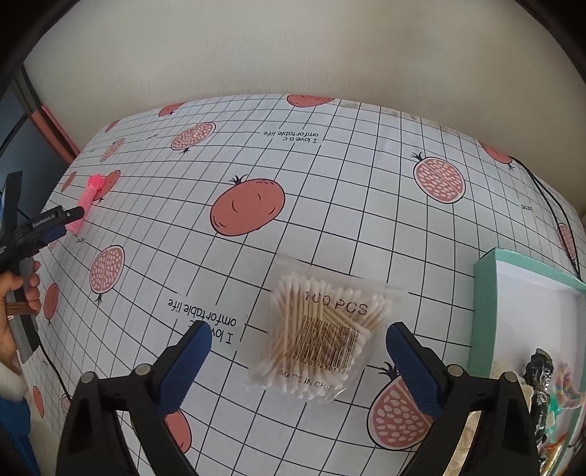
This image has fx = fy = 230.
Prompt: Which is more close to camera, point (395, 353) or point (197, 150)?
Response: It looks like point (395, 353) is nearer.

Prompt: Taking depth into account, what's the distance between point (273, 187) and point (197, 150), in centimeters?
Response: approx 13.7 centimetres

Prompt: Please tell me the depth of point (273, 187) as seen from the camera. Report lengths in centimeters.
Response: Its depth is about 20.4 centimetres.

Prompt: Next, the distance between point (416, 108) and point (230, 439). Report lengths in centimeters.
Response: Just about 47.2 centimetres.

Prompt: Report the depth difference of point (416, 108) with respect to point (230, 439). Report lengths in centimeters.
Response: It's 14.9 centimetres deeper.

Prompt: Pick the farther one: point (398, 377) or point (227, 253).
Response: Probably point (227, 253).

